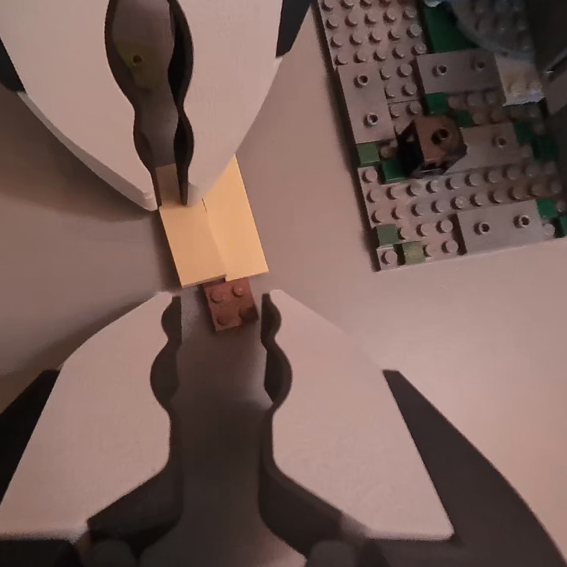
- camera range to the spot at (412, 67): 18.5 cm
- range to the spot at (268, 175): 16.7 cm
- the spot at (452, 389) → the spot at (10, 489) length: 14.9 cm
- range to the spot at (205, 96): 11.1 cm
- shallower of the spot at (10, 489) and the spot at (58, 154): The spot at (10, 489)
